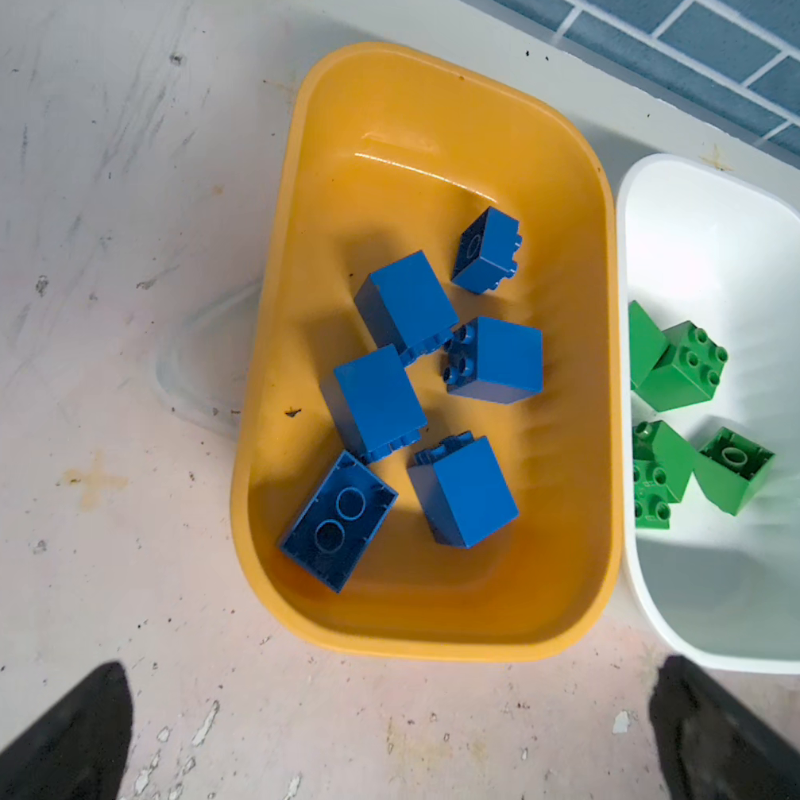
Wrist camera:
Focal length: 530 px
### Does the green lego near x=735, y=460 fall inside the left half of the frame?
no

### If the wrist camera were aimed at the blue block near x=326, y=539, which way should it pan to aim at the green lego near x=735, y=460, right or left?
right

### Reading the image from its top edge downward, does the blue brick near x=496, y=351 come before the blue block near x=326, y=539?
yes

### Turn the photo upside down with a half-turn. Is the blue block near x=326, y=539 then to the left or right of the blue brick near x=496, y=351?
right

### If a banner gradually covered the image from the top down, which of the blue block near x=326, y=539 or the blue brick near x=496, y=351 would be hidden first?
the blue brick

